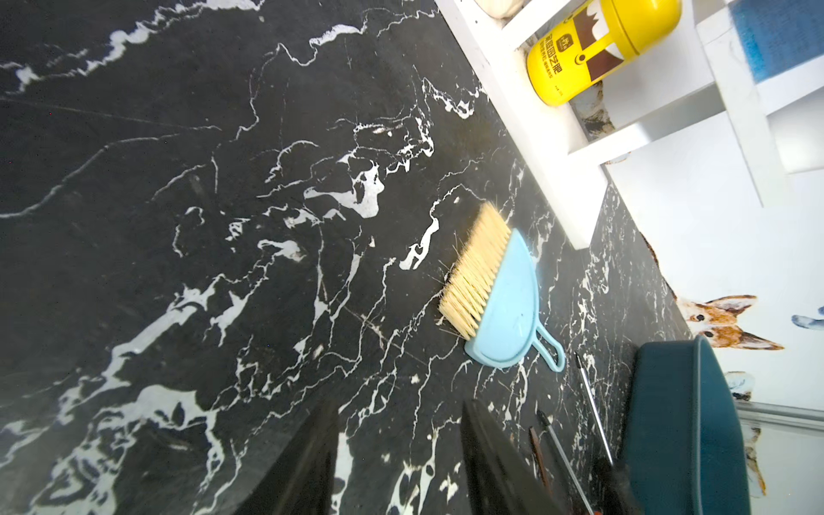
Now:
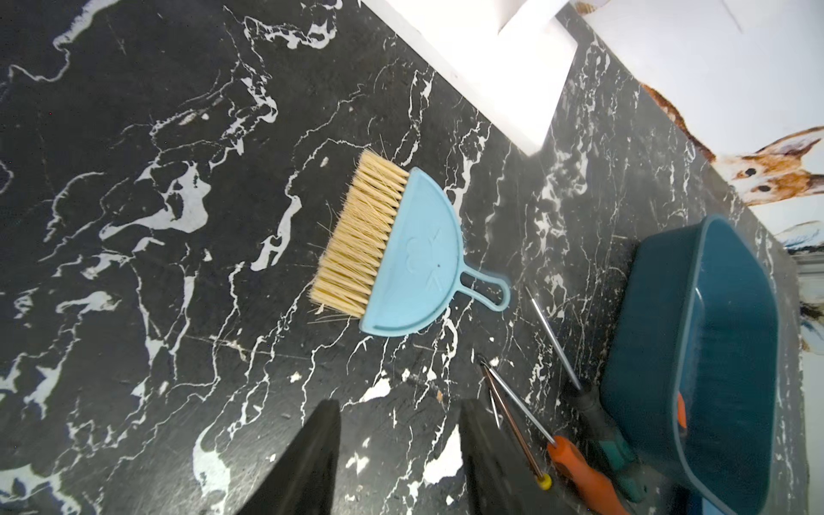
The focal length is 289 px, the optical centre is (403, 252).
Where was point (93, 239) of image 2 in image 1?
[299, 195]
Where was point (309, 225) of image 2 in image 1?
[441, 246]
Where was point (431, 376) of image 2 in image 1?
[508, 416]
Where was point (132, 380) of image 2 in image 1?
[297, 333]
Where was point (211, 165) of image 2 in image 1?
[387, 171]
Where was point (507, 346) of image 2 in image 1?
[558, 407]
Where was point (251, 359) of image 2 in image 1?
[386, 349]
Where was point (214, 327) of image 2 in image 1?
[366, 307]
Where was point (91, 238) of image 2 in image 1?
[297, 193]
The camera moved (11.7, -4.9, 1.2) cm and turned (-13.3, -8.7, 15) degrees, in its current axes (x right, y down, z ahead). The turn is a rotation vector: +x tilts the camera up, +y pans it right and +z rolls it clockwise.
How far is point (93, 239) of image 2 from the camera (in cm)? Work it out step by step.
Match in image 1: (299, 195)
Lens distortion: small
With the camera's turn undone = (299, 195) rotated by (13.3, 8.7, -15) degrees = (321, 151)
Shift in x = 321 - 93 = 228 px
Pixels from centre = 321 - 403 = -82 px
Depth = (focal length * move right - pixels from centre * move ahead) / shift = (289 * 11.7 - (-82) * 1.2) / 228 = (3381.3 - (-98.4)) / 228 = 3479.7 / 228 = 15.3 cm
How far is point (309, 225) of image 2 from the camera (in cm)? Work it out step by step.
Match in image 1: (441, 246)
Lens distortion: small
With the camera's turn undone = (441, 246) rotated by (13.3, 8.7, -15) degrees = (477, 160)
Shift in x = 477 - 309 = 168 px
Pixels from centre = 477 - 403 = 74 px
Depth = (focal length * move right - pixels from centre * move ahead) / shift = (289 * 11.7 - 74 * 1.2) / 168 = (3381.3 - 88.8) / 168 = 3292.5 / 168 = 19.6 cm
